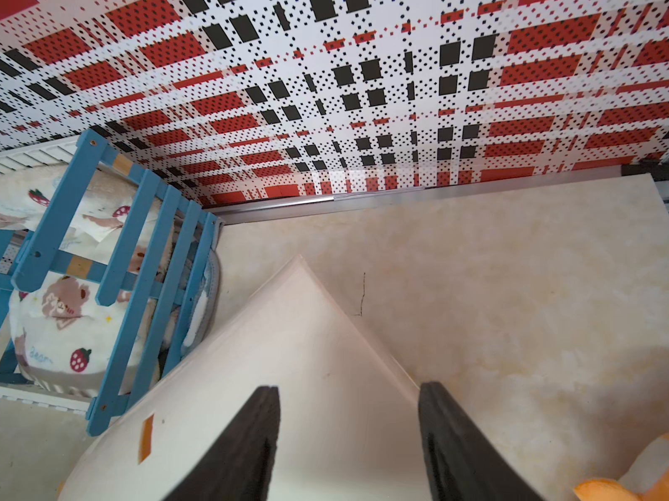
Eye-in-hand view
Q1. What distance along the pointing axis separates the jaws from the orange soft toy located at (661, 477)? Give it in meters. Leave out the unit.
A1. 0.05

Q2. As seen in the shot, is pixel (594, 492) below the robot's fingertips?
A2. yes

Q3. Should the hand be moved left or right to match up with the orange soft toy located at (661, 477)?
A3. right

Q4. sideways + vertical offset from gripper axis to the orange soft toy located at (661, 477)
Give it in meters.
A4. right by 0.23 and down by 0.14

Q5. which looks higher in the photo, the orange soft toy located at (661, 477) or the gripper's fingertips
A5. the gripper's fingertips

